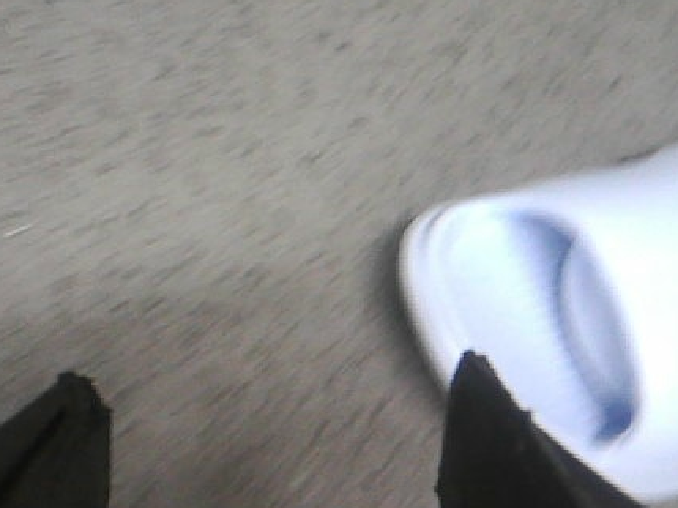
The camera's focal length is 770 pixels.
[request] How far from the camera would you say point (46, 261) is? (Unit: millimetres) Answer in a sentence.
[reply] From the viewpoint of this photo, point (46, 261) is 217 millimetres away.
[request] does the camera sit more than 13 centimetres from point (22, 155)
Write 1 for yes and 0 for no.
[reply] 1
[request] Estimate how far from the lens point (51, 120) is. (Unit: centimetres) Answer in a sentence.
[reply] Relative to the camera, point (51, 120) sits at a depth of 23.3 centimetres.
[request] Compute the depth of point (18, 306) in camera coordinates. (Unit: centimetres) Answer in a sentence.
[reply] The camera is separated from point (18, 306) by 21.0 centimetres.
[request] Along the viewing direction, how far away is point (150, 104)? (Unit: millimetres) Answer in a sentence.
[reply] The camera is separated from point (150, 104) by 245 millimetres.
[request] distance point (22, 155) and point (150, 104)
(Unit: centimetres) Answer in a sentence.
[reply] The segment joining point (22, 155) and point (150, 104) has a length of 4.3 centimetres.
